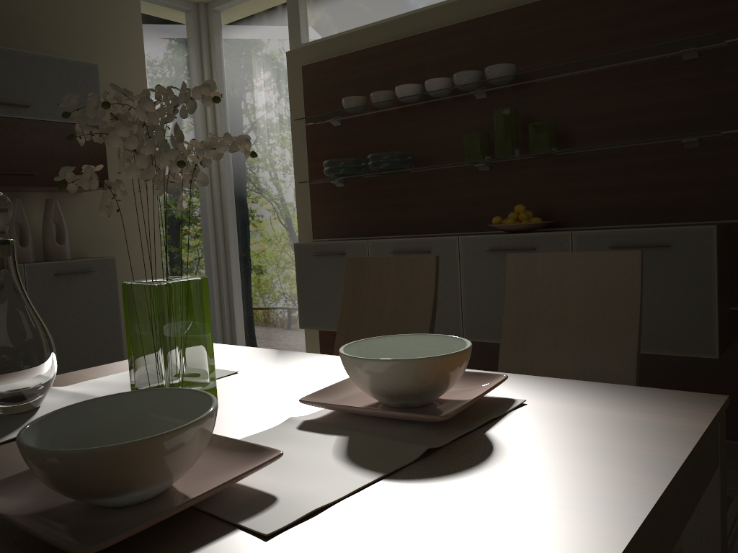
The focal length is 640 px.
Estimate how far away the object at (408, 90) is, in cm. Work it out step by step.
Edge pixels: (395, 94), (422, 87)
True size ≈ 16.5 cm
Size in the image = √((422 − 395)² + (94 − 87)²) = 28 px
Distance = focal length × true size / size in the image = 640 × 16.5 / 28 = 377.1 cm
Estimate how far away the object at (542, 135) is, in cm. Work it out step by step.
Edge pixels: (542, 121), (542, 153)
True size ≈ 16.0 cm
Size in the image = 153 − 121 = 32 px
Distance = focal length × true size / size in the image = 640 × 16.0 / 32 = 320.0 cm
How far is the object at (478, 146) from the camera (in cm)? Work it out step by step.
Edge pixels: (477, 131), (477, 160)
True size ≈ 16.2 cm
Size in the image = 160 − 131 = 29 px
Distance = focal length × true size / size in the image = 640 × 16.2 / 29 = 357.5 cm
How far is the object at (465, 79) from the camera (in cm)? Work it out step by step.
Edge pixels: (452, 78), (482, 75)
True size ≈ 16.4 cm
Size in the image = √((482 − 452)² + (78 − 75)²) = 30 px
Distance = focal length × true size / size in the image = 640 × 16.4 / 30 = 349.9 cm
